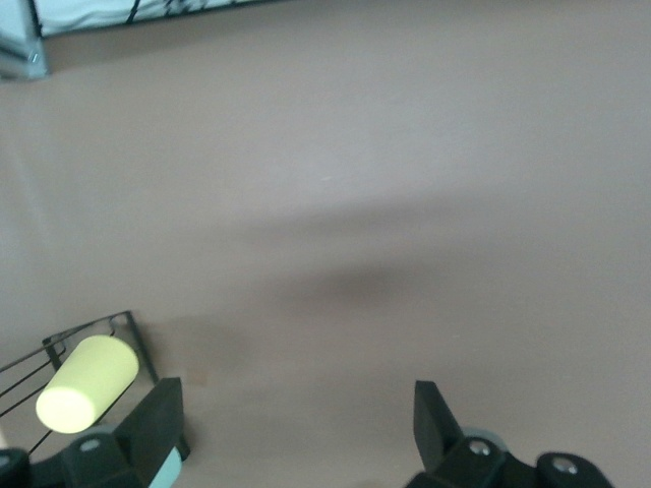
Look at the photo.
1. I need to know: is the yellow cup at (85, 384) over 0.24 m from the camera?
yes
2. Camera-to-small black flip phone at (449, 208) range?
can't see any small black flip phone
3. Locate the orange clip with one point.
not visible
